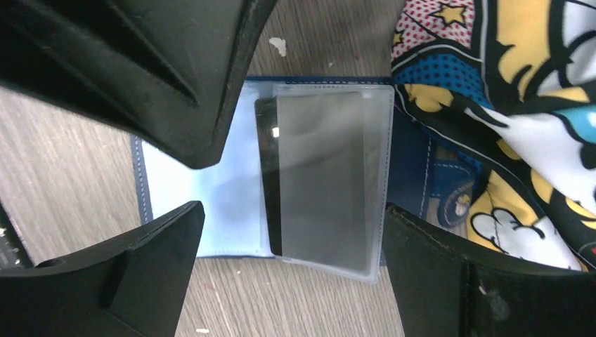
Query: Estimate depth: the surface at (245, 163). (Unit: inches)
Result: 6.4 in.
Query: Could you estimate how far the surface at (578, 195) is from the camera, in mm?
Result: 128 mm.
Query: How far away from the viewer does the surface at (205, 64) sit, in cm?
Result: 7.6 cm.
